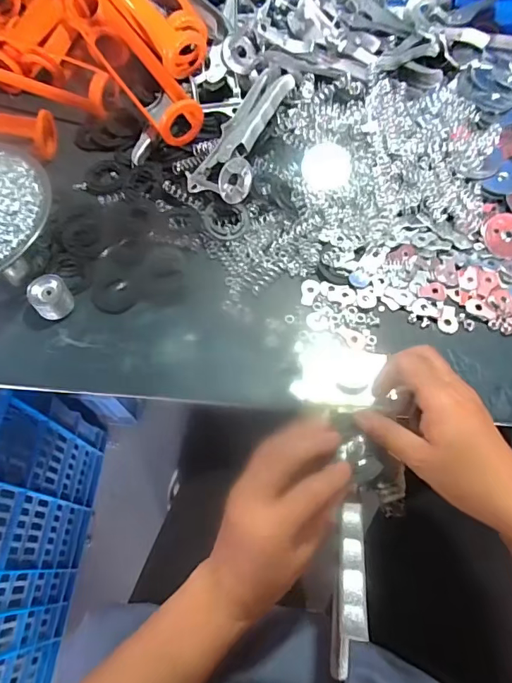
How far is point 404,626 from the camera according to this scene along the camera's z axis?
38.7 centimetres

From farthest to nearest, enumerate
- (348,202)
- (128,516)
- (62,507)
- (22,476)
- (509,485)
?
(128,516), (62,507), (22,476), (348,202), (509,485)

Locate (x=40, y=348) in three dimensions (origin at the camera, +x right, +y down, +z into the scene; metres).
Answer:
(-0.205, 0.006, 0.422)

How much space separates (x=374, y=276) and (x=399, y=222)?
0.215 feet

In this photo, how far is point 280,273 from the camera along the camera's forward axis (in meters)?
0.45

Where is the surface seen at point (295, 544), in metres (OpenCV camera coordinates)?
(0.027, 0.138, 0.302)

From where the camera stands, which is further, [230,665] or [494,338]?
[494,338]

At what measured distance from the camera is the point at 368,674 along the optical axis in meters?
0.35

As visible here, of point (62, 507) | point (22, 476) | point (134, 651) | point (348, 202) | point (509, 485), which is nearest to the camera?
point (509, 485)

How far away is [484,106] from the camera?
480mm

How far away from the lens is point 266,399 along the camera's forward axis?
40.9 centimetres

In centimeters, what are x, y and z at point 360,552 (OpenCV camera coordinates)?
(7.0, 14.1, 29.8)

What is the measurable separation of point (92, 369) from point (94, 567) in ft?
2.13

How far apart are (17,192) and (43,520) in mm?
564

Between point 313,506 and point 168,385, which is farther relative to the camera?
point 168,385

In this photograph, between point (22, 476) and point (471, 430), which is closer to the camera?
point (471, 430)

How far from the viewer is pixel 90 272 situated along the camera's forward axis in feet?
1.49

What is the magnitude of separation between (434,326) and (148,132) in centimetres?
38.3

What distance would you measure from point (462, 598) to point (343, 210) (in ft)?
1.24

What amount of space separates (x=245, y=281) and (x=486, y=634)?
37.6 cm

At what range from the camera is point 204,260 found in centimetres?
45.7

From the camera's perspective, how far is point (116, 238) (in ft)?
1.54

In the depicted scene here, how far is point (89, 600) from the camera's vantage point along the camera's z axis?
0.85 m
